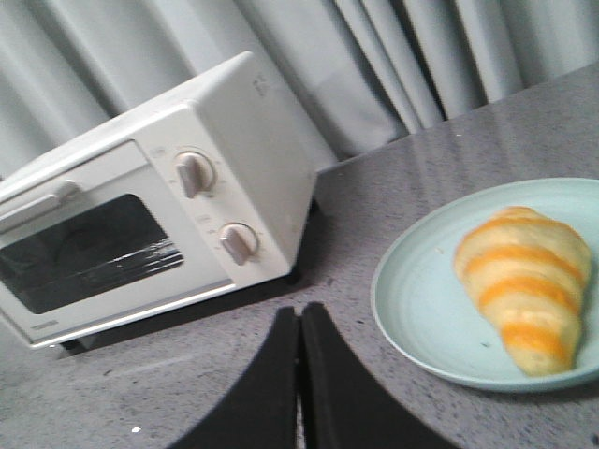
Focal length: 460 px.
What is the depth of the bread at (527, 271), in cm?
28.4
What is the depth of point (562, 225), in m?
0.302
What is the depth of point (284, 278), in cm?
46.9
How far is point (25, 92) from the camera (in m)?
0.740
